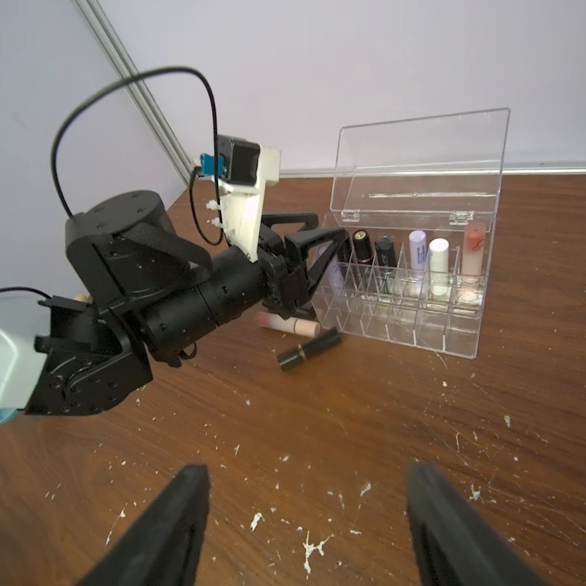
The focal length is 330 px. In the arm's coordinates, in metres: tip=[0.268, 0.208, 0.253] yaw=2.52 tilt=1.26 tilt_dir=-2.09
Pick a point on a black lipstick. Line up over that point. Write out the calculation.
Black lipstick: pixel (307, 349)
Where the gripper would land: (387, 585)
Error right in the image ≈ -0.052 m
Error up in the image ≈ 0.203 m
Image right, in the arm's axes = (cos(yaw), sin(yaw)) = (cos(2.52), sin(2.52)) = (-0.813, 0.582)
Image up, in the arm's axes = (-sin(yaw), cos(yaw)) = (-0.582, -0.813)
Move = error right · image right + error up · image up = -0.052 · (-0.813, 0.582) + 0.203 · (-0.582, -0.813) = (-0.076, -0.195) m
Goal = tip + move = (0.268, 0.208) + (-0.076, -0.195) = (0.192, 0.013) m
Length of the move = √((-0.076)² + (-0.195)²) = 0.209 m
Already lined up (within 0.02 m)? 0.209 ≥ 0.02, so no
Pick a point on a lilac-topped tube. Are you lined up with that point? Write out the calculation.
Lilac-topped tube: pixel (336, 274)
Where the gripper would land: (387, 585)
Error right in the image ≈ -0.001 m
Error up in the image ≈ 0.259 m
Image right, in the arm's axes = (cos(yaw), sin(yaw)) = (cos(2.52), sin(2.52)) = (-0.813, 0.582)
Image up, in the arm's axes = (-sin(yaw), cos(yaw)) = (-0.582, -0.813)
Move = error right · image right + error up · image up = -0.001 · (-0.813, 0.582) + 0.259 · (-0.582, -0.813) = (-0.150, -0.211) m
Goal = tip + move = (0.268, 0.208) + (-0.150, -0.211) = (0.118, -0.003) m
Length of the move = √((-0.150)² + (-0.211)²) = 0.259 m
Lined up (within 0.02 m)? 0.259 ≥ 0.02, so no
